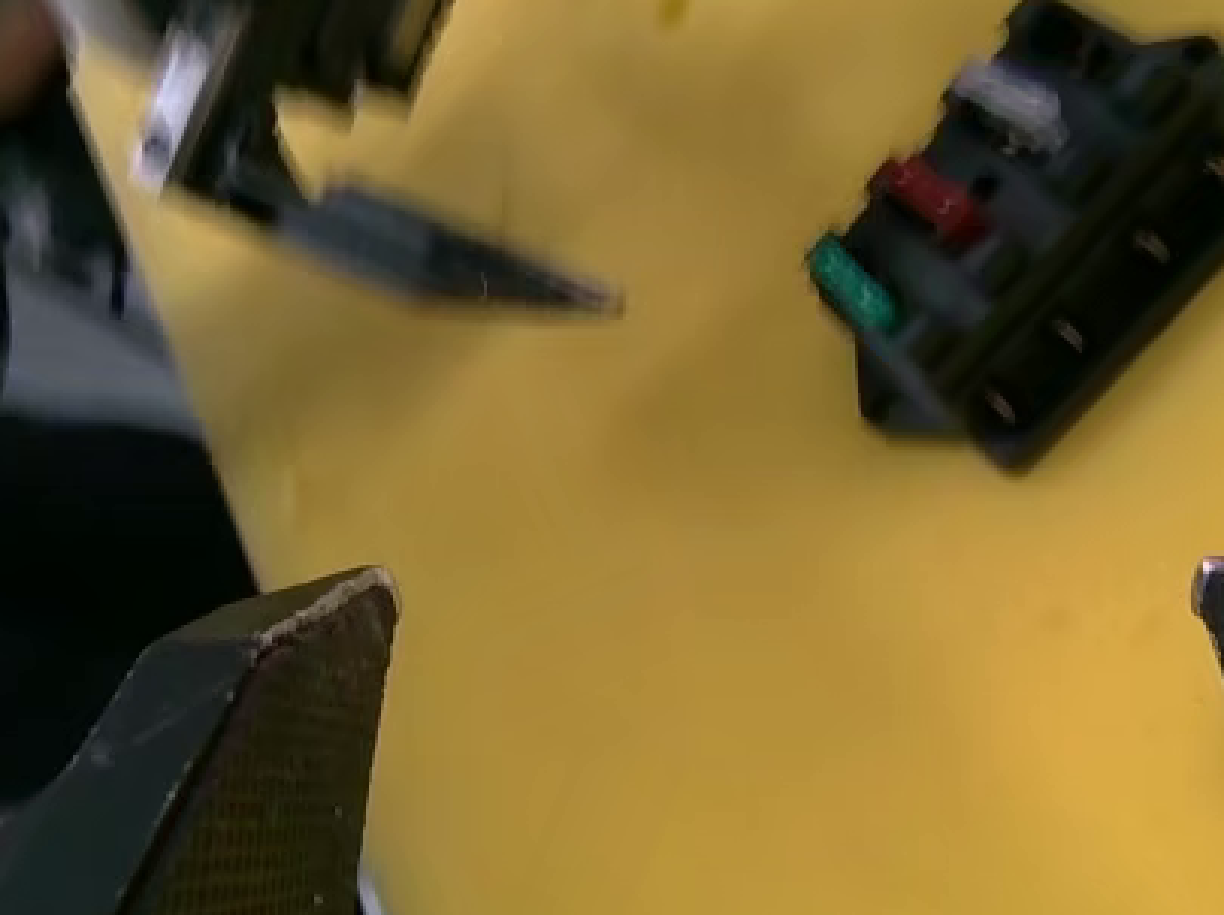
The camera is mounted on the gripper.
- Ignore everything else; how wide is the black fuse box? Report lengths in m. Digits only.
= 0.048
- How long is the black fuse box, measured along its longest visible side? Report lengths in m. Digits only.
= 0.081
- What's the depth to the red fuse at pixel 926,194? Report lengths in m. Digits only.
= 0.186
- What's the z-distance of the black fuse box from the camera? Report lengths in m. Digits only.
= 0.177
